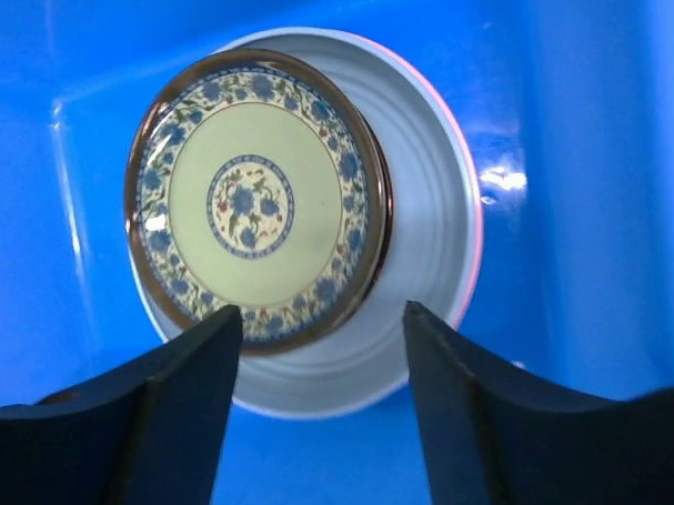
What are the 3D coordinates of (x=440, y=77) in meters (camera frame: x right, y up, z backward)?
(0.055, 0.094, -0.234)

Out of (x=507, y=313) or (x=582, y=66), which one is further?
(x=507, y=313)

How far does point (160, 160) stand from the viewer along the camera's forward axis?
24.4cm

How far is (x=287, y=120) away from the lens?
21.5cm

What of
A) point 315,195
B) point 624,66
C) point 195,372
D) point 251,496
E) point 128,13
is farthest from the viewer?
point 251,496

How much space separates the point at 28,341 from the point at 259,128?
22.6 cm

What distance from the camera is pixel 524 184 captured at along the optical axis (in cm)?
22.4

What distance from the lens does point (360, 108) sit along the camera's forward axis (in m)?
0.212

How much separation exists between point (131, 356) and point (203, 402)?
25.5 cm

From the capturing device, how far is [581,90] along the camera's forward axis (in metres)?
0.158

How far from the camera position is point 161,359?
95 millimetres

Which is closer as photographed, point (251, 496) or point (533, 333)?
point (533, 333)

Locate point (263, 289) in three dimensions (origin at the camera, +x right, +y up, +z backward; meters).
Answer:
(-0.039, -0.019, -0.232)

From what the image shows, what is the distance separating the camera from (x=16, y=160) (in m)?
0.304

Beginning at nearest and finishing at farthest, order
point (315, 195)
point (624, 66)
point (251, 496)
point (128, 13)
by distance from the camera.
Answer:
1. point (624, 66)
2. point (315, 195)
3. point (128, 13)
4. point (251, 496)

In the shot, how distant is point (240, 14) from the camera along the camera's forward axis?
0.831 ft

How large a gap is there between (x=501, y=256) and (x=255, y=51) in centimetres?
16.2

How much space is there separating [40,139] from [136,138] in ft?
0.448

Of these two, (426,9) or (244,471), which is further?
(244,471)

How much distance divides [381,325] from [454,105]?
0.402 ft

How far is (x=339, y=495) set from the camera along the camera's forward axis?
0.894 feet

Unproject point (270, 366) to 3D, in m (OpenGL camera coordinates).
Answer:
(-0.038, -0.065, -0.250)

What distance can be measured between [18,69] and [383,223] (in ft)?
0.886
